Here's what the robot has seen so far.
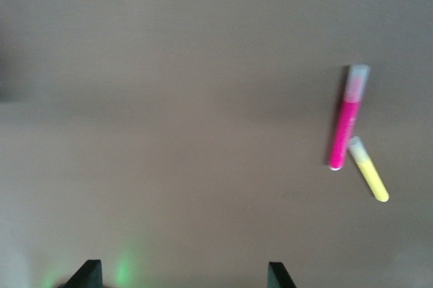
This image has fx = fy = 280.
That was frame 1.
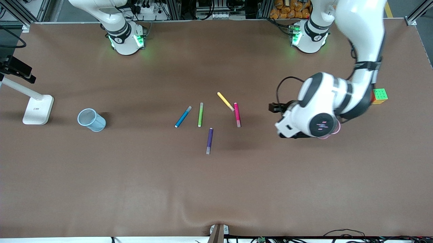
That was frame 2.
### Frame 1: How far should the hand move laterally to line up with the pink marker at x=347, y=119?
0.170 m right

